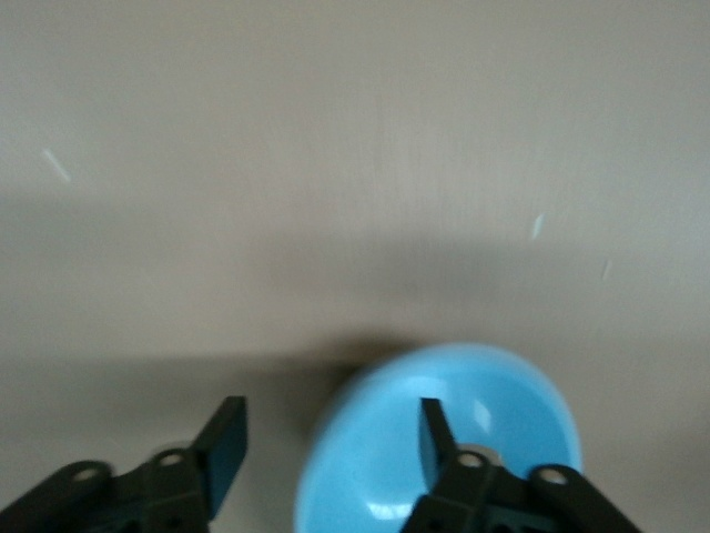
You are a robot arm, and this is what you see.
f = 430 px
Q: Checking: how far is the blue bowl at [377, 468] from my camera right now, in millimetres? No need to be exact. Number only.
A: 218
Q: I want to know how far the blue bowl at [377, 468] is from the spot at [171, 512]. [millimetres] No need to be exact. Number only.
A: 150
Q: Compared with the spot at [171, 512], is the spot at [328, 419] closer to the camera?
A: No.
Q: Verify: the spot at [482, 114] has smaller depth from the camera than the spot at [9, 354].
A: No.
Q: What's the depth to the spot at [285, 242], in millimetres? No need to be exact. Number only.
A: 196
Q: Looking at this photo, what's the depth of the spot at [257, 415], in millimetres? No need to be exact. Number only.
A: 206
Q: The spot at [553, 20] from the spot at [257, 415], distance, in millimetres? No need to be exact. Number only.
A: 242
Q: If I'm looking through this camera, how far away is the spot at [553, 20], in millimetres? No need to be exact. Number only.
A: 211
